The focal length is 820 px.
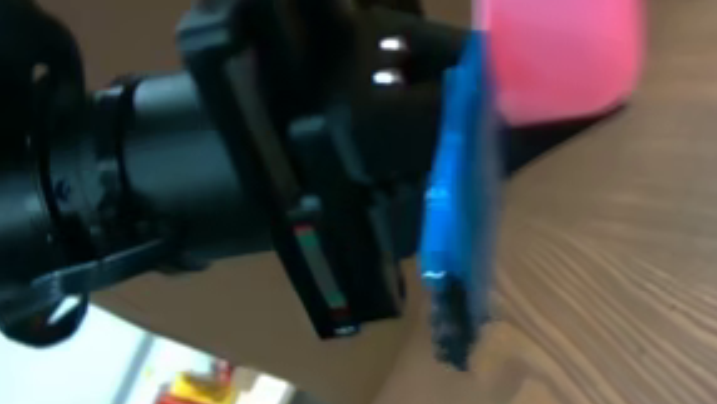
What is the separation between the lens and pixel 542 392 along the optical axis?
0.572 metres

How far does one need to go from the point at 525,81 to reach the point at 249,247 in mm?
93

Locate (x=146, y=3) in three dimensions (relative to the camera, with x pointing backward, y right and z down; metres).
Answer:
(-0.869, -0.203, -0.194)

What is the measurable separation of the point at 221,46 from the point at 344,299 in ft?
0.249

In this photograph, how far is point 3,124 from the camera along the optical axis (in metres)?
0.242

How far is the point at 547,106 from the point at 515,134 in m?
0.018

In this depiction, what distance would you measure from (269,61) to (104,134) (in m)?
0.052

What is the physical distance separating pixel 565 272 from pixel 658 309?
14.6 centimetres

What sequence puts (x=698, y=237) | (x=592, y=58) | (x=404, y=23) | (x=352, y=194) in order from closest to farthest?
(x=592, y=58), (x=352, y=194), (x=404, y=23), (x=698, y=237)

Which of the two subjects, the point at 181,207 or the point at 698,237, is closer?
the point at 181,207

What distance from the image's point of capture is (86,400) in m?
2.296

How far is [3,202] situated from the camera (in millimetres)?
238

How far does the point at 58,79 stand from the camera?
251 millimetres

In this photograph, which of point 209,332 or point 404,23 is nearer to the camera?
point 404,23

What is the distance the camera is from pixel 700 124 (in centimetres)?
52.8

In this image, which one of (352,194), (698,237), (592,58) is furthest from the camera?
(698,237)

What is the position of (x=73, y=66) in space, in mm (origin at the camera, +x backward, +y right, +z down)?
(-257, -81, -39)

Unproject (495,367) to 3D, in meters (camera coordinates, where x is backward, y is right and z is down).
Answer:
(-0.666, 0.115, 0.138)

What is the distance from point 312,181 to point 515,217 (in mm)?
587

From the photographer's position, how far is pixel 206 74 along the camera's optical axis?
0.658 ft

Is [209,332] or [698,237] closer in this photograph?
[698,237]

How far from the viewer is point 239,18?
205 millimetres

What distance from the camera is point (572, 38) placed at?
17.8cm
